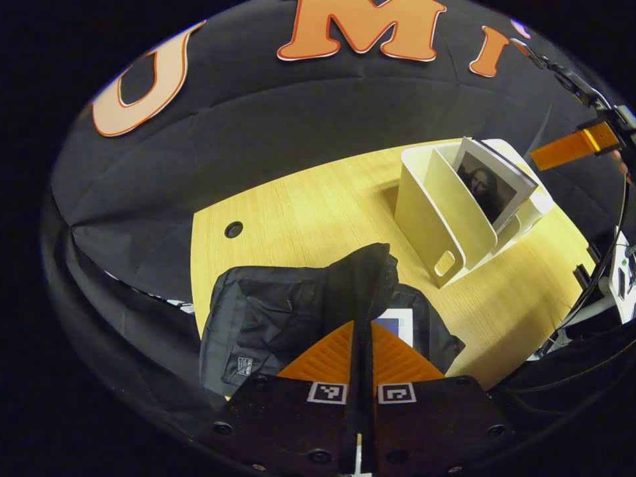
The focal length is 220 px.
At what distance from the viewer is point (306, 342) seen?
1.079ft

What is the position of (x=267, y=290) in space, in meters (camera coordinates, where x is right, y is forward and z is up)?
(-0.100, 0.393, -0.112)

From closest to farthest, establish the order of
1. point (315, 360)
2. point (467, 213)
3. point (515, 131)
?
point (315, 360) < point (467, 213) < point (515, 131)

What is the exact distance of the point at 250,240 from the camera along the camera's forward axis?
1.723 feet

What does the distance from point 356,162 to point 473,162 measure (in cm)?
38.1

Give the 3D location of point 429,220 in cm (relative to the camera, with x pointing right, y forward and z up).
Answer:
(19.3, 33.2, 3.8)

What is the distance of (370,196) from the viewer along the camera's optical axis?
0.540 meters

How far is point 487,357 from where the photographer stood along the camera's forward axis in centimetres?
26.5

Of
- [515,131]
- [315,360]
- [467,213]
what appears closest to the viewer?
[315,360]

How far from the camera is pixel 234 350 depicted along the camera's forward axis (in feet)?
1.043

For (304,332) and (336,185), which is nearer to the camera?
(304,332)

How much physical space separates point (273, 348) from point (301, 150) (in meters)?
0.538

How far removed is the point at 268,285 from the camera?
1.312 ft

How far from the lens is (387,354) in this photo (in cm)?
9.3

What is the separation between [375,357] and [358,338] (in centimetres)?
2.2

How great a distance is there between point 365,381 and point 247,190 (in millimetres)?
646

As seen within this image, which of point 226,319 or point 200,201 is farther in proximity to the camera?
point 200,201

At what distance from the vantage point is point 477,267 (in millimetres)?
378

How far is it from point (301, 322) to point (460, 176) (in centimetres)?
45.3

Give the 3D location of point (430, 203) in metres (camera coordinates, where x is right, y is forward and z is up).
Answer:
(0.181, 0.307, 0.068)

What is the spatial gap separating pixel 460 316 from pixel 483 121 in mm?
738

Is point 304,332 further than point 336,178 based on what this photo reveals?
No

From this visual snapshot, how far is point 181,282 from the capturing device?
807 mm
